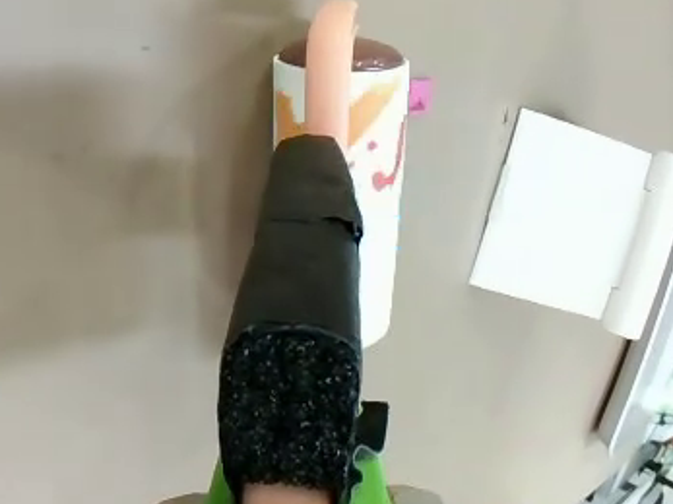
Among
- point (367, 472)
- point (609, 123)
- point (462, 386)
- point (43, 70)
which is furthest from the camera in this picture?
point (609, 123)

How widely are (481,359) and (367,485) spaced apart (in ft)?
1.131

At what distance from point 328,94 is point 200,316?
105 millimetres

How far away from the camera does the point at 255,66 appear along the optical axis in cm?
22.9

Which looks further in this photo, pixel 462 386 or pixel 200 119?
pixel 462 386

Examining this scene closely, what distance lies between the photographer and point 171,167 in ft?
0.714

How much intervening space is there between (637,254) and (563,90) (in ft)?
0.365

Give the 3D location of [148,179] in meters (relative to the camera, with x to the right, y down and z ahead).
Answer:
(-0.058, -0.023, 0.212)

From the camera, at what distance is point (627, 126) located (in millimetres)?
528

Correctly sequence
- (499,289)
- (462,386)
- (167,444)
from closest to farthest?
(167,444) < (499,289) < (462,386)

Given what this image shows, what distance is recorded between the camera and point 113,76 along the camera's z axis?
7.51 inches

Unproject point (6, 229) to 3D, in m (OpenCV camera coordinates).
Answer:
(-0.092, -0.006, 0.182)

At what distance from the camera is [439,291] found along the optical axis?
0.374 metres

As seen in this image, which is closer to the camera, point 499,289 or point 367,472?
point 367,472

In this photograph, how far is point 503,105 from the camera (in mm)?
362

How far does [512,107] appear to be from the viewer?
0.372 m

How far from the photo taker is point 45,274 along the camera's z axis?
19.6cm

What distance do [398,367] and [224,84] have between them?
0.200 meters

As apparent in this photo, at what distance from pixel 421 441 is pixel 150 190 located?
0.276m

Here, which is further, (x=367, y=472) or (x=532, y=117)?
(x=532, y=117)

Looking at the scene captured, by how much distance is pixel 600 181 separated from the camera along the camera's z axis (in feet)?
1.249

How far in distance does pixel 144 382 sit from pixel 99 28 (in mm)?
124

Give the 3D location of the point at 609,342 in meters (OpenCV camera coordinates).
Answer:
(0.287, 0.094, 0.695)
